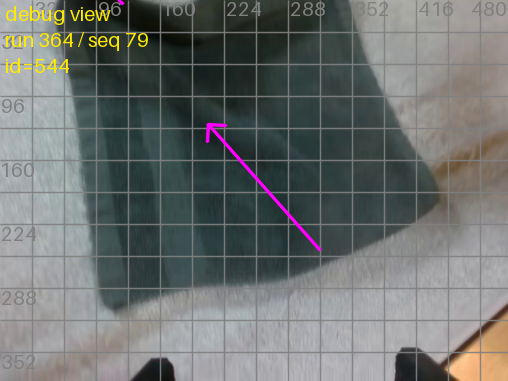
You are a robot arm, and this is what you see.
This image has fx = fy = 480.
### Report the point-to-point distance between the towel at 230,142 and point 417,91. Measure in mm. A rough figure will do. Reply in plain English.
Between the towel at 230,142 and point 417,91, the distance is 195 millimetres.

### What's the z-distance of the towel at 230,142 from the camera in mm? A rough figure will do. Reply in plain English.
The range from the camera to the towel at 230,142 is 373 millimetres.

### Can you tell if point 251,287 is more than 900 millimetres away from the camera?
no

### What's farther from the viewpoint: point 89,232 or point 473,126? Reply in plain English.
Given point 89,232 and point 473,126, the farther one from the lens is point 473,126.

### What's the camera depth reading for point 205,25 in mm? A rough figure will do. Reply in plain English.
Looking through the camera, point 205,25 is about 389 millimetres away.

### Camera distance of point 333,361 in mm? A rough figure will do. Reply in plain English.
The photo places point 333,361 at a depth of 364 millimetres.

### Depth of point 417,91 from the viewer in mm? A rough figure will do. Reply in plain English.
By my estimate, point 417,91 is 453 millimetres from the camera.

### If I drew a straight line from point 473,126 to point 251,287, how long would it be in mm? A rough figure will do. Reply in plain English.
The segment joining point 473,126 and point 251,287 has a length of 270 millimetres.

